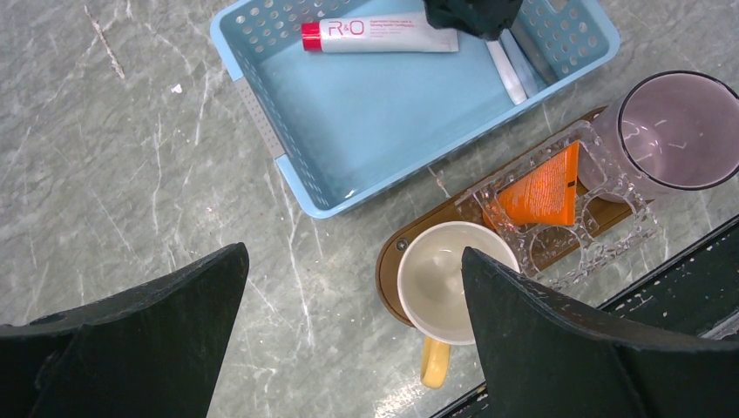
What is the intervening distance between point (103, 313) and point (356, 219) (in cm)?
30.9

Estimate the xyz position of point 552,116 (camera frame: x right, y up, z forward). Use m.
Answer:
(0.190, 0.098, 0.385)

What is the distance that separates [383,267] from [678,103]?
276mm

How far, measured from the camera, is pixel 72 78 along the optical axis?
1.391 ft

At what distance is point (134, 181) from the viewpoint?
0.41 m

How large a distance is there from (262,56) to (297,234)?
0.639 feet

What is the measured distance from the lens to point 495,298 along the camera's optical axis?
11.0cm

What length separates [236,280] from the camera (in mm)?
140

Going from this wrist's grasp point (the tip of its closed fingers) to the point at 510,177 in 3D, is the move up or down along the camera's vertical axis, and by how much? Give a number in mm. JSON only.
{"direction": "up", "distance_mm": 42}

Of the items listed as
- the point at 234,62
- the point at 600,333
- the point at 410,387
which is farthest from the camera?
the point at 410,387

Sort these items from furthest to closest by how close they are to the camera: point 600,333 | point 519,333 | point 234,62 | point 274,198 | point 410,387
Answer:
point 274,198
point 410,387
point 234,62
point 519,333
point 600,333

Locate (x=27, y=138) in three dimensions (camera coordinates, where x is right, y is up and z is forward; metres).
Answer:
(-0.384, 0.082, 0.419)

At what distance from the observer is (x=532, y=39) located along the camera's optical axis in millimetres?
377

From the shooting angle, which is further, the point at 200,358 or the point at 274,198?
the point at 274,198

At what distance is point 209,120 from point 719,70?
0.53 meters

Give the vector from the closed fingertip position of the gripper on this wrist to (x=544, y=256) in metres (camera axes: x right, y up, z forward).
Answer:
(0.132, -0.015, 0.119)

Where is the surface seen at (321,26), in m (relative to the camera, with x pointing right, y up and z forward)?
(-0.048, 0.189, 0.382)

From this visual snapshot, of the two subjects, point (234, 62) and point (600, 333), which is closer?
point (600, 333)

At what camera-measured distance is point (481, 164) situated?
1.261 feet

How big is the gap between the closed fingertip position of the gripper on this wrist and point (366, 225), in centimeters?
23.5

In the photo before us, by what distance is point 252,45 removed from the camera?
380 millimetres

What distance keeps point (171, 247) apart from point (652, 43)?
54.6 centimetres

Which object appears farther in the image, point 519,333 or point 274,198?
point 274,198

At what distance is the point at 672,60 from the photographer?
0.38m

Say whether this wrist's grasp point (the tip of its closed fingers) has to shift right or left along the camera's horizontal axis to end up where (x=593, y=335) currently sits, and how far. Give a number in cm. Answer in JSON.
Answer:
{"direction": "right", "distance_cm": 4.6}

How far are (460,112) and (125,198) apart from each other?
370mm

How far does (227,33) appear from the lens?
341mm
